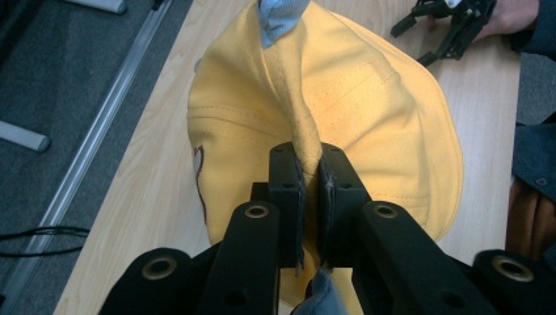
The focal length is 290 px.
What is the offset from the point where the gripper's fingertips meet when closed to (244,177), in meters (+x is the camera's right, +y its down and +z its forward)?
(-0.026, 0.003, 0.029)

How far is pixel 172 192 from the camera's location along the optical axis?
0.463 meters

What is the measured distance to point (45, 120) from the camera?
127.0 cm

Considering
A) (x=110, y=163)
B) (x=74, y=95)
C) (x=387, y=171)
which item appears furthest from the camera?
(x=74, y=95)

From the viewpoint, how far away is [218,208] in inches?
5.70

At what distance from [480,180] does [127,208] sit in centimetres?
54.7

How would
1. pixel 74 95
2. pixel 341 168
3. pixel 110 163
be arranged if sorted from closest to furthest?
pixel 341 168, pixel 110 163, pixel 74 95

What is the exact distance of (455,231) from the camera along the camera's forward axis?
1.306ft

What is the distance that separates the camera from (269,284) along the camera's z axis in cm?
5.2

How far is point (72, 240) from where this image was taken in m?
1.095

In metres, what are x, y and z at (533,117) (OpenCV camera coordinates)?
(0.928, -0.147, 1.028)

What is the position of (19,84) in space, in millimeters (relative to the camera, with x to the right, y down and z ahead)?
(-1230, -348, 1342)

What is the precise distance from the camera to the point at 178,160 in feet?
1.565

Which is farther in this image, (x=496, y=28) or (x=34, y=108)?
(x=34, y=108)

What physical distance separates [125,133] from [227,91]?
1.240 m

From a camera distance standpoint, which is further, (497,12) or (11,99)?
(11,99)

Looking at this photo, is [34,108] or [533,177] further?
[34,108]

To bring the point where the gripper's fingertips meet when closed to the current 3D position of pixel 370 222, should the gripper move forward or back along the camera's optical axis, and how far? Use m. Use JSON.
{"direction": "back", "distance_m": 0.044}

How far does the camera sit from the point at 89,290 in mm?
433

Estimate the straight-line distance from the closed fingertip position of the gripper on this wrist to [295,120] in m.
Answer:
0.026

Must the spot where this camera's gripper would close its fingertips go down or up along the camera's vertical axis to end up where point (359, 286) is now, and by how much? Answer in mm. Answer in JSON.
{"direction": "down", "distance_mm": 27}

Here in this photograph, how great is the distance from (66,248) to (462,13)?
4.574 ft

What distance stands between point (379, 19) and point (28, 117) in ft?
5.022

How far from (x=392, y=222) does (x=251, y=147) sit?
86mm

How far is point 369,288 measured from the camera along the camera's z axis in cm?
7.0

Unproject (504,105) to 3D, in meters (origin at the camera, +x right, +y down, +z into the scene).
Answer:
(0.354, -0.082, 0.442)

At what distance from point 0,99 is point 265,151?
1.781 metres
